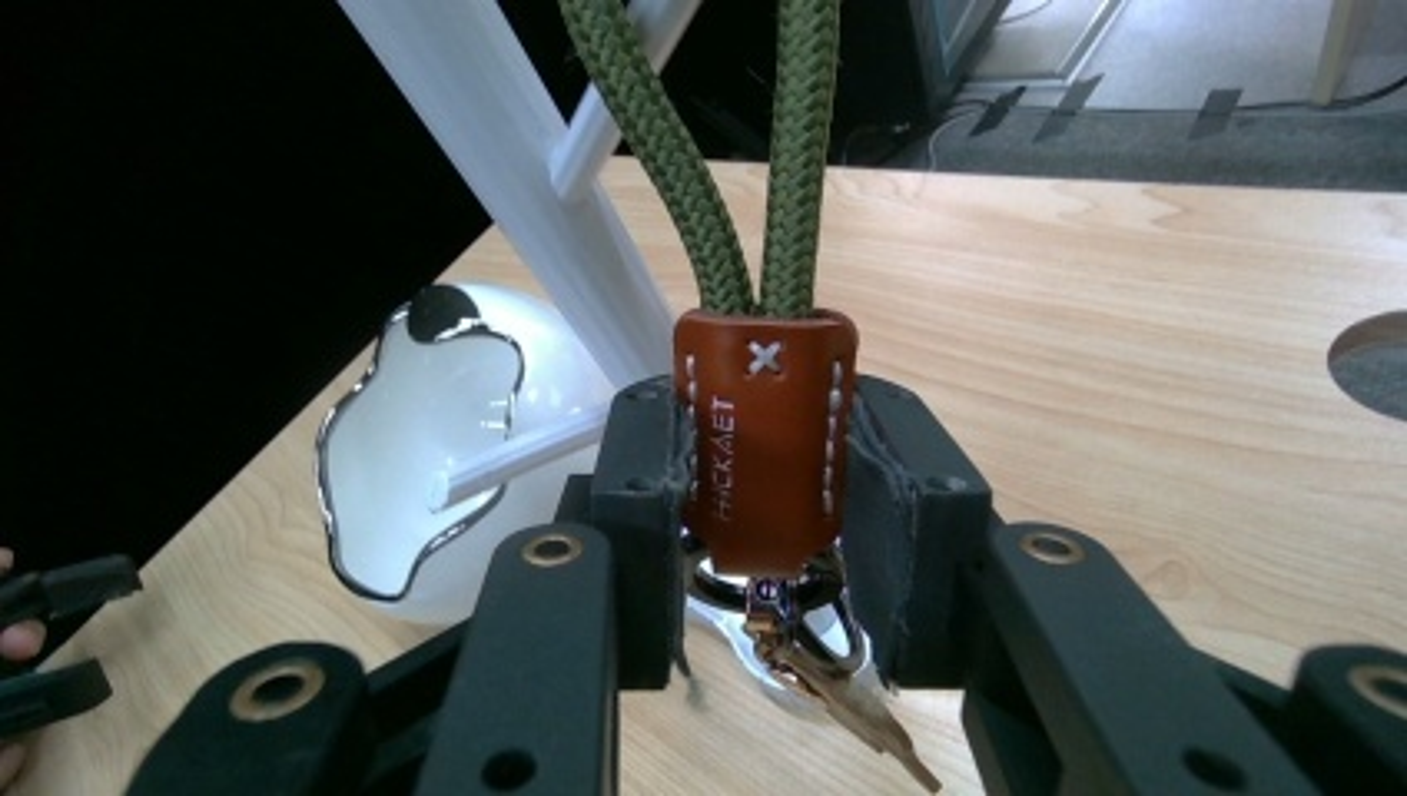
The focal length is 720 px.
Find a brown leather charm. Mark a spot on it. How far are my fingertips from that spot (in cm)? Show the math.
Where the fingertips would meet: at (758, 452), depth ≈ 11.2 cm
Brown leather charm: at (764, 369), depth ≈ 8.1 cm
Forward = object depth - fingertip depth = 8.1 - 11.2 = -3.1 cm
Right of the fingertips ≈ -0.2 cm
Down from the fingertips ≈ -1.2 cm
Straight-line distance = √(forward² + right² + down²) = √((-3.1)² + (-0.2)² + (-1.2)²) = 3.3 cm
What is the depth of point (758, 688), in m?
0.25
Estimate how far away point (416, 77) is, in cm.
10.9
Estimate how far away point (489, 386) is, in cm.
32.1
